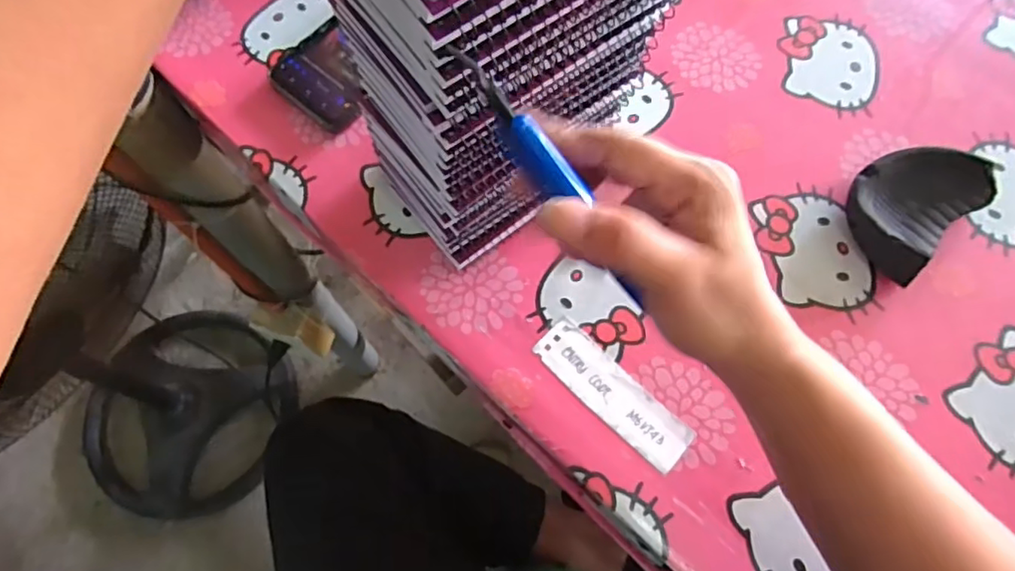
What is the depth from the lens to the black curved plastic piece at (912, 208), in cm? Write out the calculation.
Edges: (878, 272), (991, 160)
Physical size across the line of sight ≈ 10.4 cm
Size in the image = √((991 - 878)² + (272 - 160)²) = 159 px
Focal length ≈ 600 px
Distance = focal length · physical size / size in the image = 600 · 10.4 / 159 = 39.2 cm
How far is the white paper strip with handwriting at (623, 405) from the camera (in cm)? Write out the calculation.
Edges: (546, 333), (682, 456)
Physical size across the line of sight ≈ 11.2 cm
Size in the image = √((682 - 546)² + (456 - 333)²) = 183 px
Distance = focal length · physical size / size in the image = 600 · 11.2 / 183 = 36.7 cm
